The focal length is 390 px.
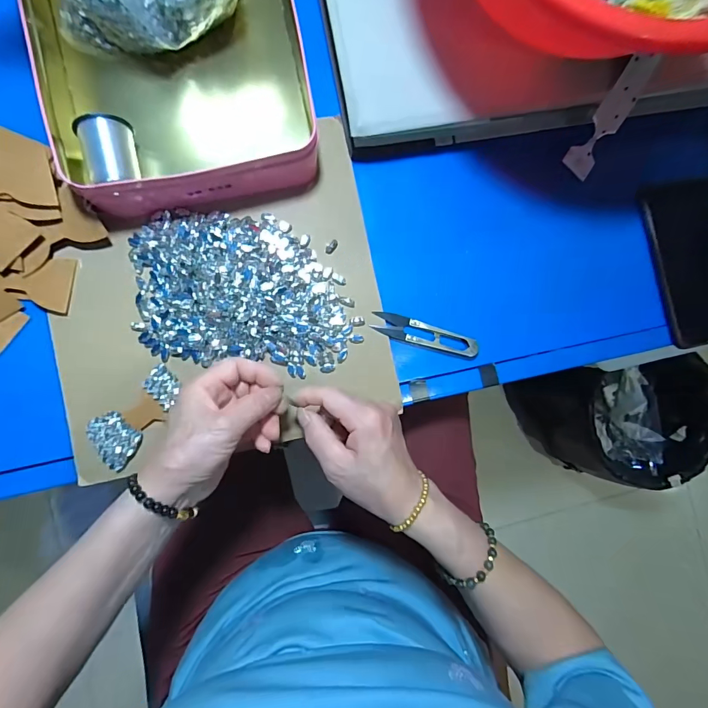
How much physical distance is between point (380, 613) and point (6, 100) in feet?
1.753

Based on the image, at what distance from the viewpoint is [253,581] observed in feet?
1.256

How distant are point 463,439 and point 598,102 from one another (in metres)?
0.361

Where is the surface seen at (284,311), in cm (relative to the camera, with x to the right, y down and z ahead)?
(-6.1, -3.7, 34.6)

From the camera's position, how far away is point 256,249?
1.134 feet

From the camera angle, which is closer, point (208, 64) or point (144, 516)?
point (144, 516)

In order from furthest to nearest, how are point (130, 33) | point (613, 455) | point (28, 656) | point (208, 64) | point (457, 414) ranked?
point (613, 455) > point (457, 414) > point (208, 64) > point (130, 33) > point (28, 656)

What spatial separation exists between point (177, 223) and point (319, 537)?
34.0cm

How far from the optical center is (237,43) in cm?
36.8

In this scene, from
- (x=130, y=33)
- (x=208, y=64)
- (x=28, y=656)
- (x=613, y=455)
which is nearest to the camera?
(x=28, y=656)

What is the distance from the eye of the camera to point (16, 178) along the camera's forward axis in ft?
1.084

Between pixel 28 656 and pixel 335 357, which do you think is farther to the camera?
pixel 335 357

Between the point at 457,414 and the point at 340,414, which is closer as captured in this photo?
the point at 340,414

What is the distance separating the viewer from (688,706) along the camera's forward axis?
46.79 inches

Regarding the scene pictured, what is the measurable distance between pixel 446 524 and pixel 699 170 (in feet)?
1.390

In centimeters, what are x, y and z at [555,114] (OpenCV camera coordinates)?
(19.5, -23.2, 38.2)

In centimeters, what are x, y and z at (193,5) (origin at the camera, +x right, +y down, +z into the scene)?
(-12.7, -27.5, 31.1)

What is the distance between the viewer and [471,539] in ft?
0.977

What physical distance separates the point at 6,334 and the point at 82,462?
12.5cm

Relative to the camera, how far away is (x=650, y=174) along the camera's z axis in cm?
39.7

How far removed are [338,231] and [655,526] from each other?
1317 millimetres

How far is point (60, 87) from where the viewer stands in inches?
13.45

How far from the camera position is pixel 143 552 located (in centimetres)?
26.0
